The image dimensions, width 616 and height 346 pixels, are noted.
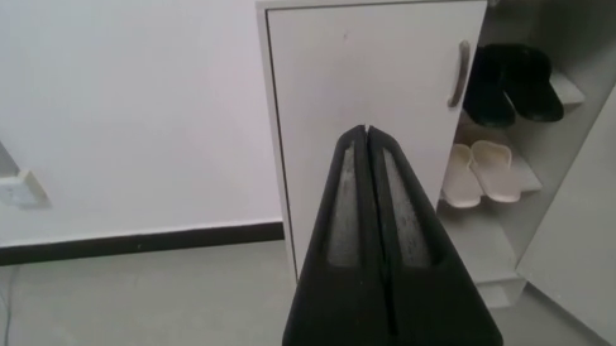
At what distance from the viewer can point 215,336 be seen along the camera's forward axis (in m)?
0.98

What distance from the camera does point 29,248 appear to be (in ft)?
3.56

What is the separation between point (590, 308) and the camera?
76.7cm

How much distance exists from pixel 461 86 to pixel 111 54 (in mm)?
599

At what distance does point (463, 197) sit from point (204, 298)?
0.66m

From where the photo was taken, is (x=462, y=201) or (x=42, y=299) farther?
(x=42, y=299)

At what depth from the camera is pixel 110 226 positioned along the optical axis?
41.80 inches

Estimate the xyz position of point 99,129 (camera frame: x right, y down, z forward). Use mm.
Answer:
(-417, -88, 855)

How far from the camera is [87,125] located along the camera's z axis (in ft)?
2.78

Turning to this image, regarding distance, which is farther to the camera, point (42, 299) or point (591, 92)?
point (42, 299)

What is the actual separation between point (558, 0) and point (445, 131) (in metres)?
0.37

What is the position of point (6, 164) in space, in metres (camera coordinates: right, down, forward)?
(-0.620, -0.018, 0.893)

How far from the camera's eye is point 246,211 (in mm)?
1062

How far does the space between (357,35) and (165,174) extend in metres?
0.65

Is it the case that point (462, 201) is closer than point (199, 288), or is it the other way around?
point (462, 201)

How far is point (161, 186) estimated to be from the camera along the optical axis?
3.212 feet

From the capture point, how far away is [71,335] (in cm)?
100.0

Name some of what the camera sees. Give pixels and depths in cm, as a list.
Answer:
- closed door [366,66]: 47.7 cm
